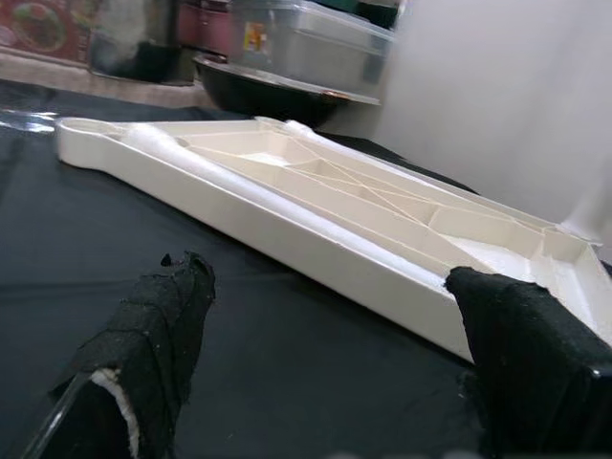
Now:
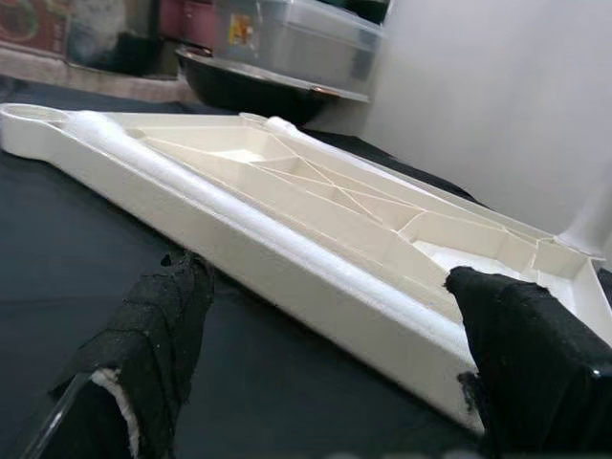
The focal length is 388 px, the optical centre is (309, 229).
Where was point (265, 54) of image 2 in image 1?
[278, 60]
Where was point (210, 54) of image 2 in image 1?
[226, 60]
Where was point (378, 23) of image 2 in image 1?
[388, 28]
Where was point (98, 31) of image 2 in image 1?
[119, 40]
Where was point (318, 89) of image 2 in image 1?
[331, 93]
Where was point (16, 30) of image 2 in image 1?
[45, 42]
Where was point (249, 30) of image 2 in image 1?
[263, 37]
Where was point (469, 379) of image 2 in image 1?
on the gripper
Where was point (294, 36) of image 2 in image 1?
[306, 43]
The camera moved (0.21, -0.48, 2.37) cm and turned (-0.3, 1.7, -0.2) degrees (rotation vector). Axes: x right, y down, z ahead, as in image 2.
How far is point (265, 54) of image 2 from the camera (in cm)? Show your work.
Same point in image 1: (278, 60)
Lens distortion: small
With the camera's turn undone = (278, 60) rotated by (0.3, -1.7, 0.2) degrees = (267, 57)
Disparity in y = 57 - 54 = 3 px, too small to triangulate
Depth by eye ~ 71.7 cm
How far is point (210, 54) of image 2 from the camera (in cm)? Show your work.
Same point in image 1: (226, 60)
Lens distortion: small
With the camera's turn undone = (226, 60) rotated by (0.3, -1.7, 0.2) degrees = (214, 56)
Disparity in x = 214 - 210 = 4 px, too small to triangulate
Depth by eye ~ 85.5 cm
